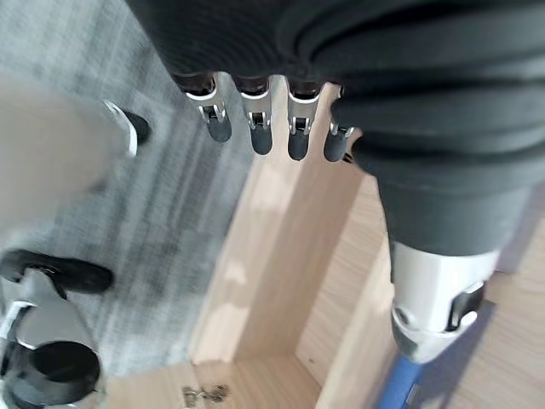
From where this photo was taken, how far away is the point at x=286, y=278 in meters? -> Roughly 0.756 metres.
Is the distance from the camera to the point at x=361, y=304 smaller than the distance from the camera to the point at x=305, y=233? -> Yes.
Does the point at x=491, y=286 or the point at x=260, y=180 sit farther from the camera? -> The point at x=260, y=180.
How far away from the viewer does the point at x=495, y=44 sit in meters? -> Roughly 0.041 metres.
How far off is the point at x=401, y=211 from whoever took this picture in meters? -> Roughly 0.069 metres.
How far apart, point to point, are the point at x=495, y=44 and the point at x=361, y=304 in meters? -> Roughly 0.353 metres.
